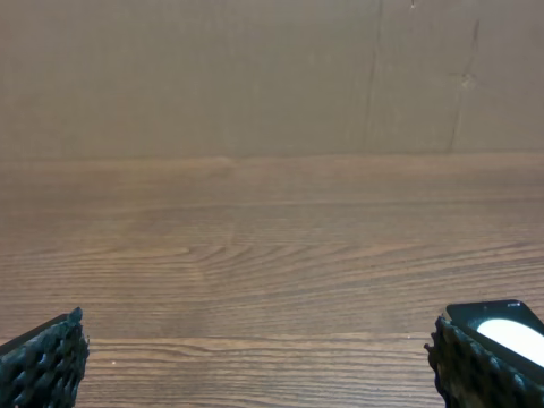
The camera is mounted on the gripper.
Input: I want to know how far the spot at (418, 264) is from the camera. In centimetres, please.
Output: 37.5 centimetres
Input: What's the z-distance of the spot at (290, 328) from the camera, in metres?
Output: 0.307 metres
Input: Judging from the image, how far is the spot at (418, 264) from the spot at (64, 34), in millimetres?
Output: 571 millimetres
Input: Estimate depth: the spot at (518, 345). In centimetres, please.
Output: 28.5 centimetres
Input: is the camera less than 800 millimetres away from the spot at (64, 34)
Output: yes
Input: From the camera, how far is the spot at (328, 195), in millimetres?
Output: 501 millimetres
